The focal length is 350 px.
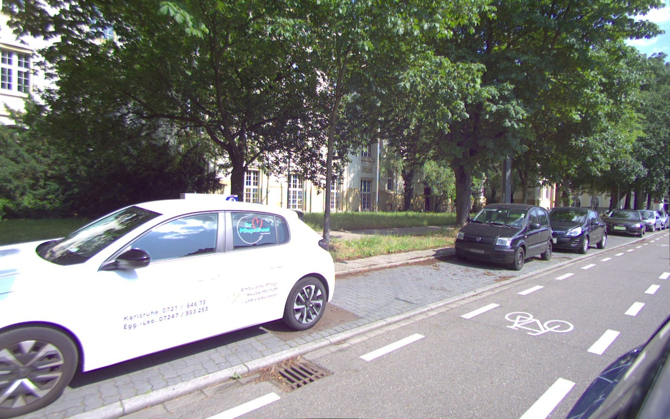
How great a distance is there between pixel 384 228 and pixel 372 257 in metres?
7.64

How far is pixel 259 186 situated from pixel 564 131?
20.4 metres

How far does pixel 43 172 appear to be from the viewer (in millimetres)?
16807

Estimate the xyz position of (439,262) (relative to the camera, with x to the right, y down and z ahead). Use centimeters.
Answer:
(270, 136, 858)

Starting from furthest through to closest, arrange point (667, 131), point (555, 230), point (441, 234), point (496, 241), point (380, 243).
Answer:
1. point (667, 131)
2. point (441, 234)
3. point (555, 230)
4. point (380, 243)
5. point (496, 241)

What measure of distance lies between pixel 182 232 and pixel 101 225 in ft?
3.08

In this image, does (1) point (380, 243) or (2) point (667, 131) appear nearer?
(1) point (380, 243)

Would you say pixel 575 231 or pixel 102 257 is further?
pixel 575 231

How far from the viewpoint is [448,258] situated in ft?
29.7

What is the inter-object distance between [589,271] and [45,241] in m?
10.2

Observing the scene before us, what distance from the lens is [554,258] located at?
9831 millimetres

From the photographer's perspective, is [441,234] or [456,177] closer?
[441,234]

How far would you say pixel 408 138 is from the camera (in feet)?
53.4

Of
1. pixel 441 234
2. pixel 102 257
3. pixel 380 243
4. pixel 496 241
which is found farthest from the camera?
pixel 441 234

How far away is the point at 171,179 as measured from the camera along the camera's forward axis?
18.1 meters

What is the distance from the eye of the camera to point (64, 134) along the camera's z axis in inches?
413

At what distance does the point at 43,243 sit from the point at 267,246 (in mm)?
2261

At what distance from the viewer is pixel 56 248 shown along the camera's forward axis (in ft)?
10.3

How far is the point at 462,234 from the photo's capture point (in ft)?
29.2

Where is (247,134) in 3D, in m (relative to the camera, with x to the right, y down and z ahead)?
(-3.70, -3.04, 15.46)

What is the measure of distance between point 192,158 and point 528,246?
17.7 meters

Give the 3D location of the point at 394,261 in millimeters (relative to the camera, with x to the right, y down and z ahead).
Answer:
(1503, 1263, 8137)

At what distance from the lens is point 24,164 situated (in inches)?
579
